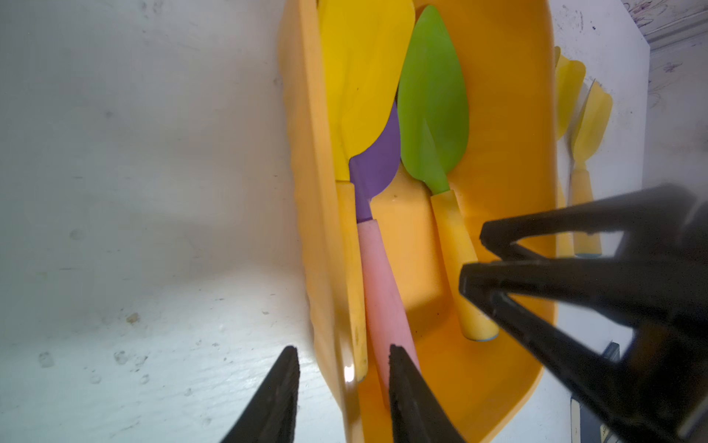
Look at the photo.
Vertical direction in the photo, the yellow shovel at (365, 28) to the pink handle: down.
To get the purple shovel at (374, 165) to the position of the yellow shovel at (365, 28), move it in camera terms 0.7 cm left, 6.7 cm up and 1.9 cm back.
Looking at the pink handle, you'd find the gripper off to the left in this shot.
